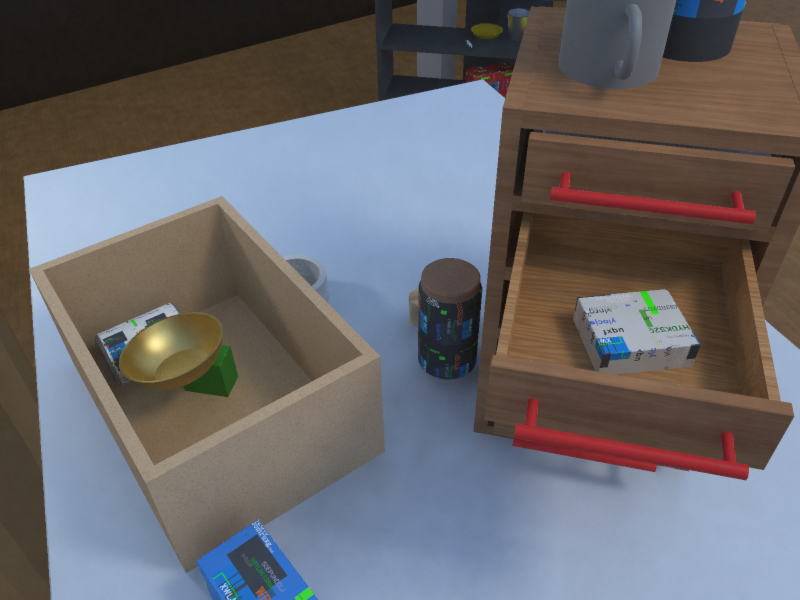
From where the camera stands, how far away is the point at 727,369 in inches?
23.53

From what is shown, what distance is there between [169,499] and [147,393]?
0.969ft

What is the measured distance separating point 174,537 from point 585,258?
49.7cm

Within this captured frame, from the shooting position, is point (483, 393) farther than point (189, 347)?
No

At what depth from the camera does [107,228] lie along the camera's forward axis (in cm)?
121.9

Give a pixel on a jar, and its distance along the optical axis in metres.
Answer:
(449,318), 0.872 metres

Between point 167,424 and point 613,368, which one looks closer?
point 613,368

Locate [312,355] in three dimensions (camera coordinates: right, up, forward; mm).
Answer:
(-111, -70, 904)

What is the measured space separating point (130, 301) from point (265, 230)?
0.982 feet

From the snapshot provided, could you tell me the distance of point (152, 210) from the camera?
4.122 feet

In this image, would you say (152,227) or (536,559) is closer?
(536,559)

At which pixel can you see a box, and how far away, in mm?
(635, 332), 592 mm

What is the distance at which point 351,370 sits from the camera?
742 millimetres

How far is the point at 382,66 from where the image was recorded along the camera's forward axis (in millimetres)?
2313

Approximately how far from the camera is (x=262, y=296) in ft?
3.210

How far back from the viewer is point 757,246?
0.652 m

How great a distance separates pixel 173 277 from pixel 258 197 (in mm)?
332

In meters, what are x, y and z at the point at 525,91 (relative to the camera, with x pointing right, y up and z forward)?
(0.108, 0.180, 0.615)

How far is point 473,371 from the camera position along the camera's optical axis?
96.5cm
